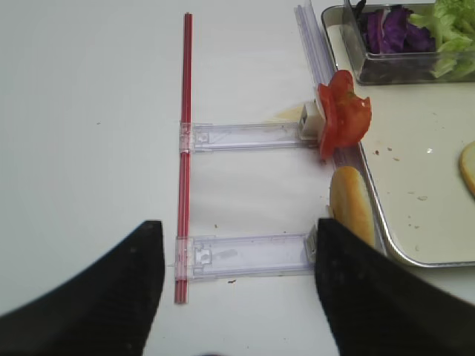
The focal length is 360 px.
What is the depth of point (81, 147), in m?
0.400
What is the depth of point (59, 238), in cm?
34.3
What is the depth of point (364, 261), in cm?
8.8
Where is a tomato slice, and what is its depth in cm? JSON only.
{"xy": [330, 130], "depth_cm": 35.0}
